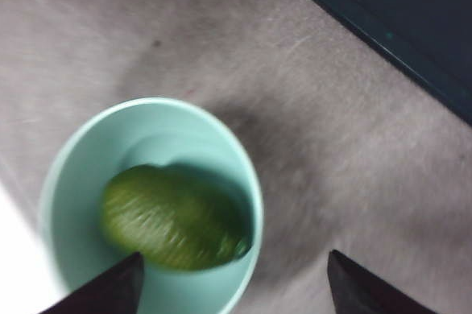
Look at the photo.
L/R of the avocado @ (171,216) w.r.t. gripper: left
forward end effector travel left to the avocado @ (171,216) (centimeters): 6.0
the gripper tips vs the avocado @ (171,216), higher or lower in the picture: lower
